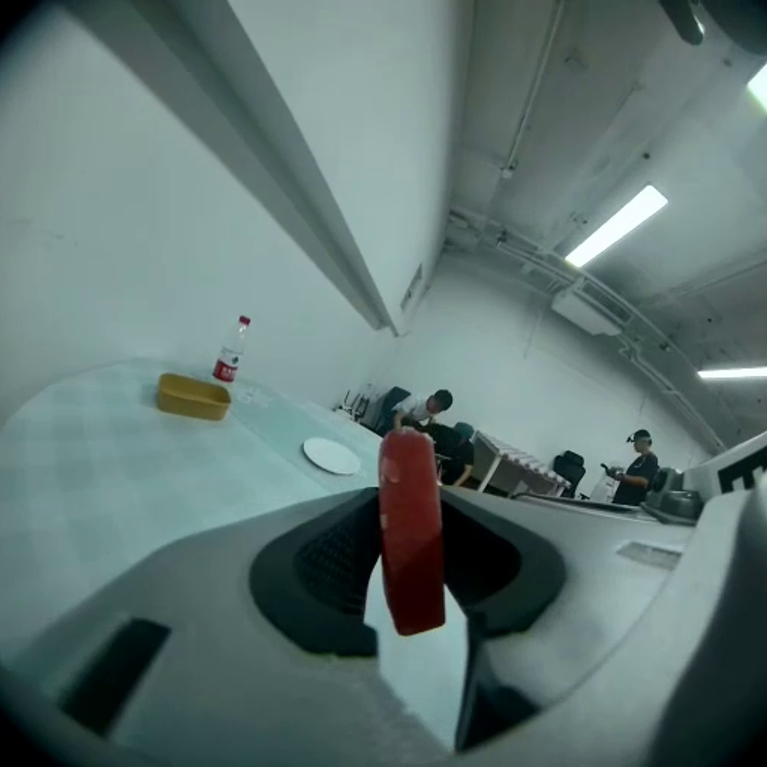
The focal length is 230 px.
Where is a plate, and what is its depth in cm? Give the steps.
Location: (331, 456)
Edges: (303, 442), (360, 471)
Size in the image = √((360 − 303)² + (471 − 442)²) = 64 px
Physical size ≈ 16.5 cm
Depth = focal length × physical size ÷ size in the image = 230 × 16.5 ÷ 64 = 59.3 cm
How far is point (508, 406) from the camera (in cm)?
299.0
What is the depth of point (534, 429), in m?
2.962
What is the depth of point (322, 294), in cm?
118.9
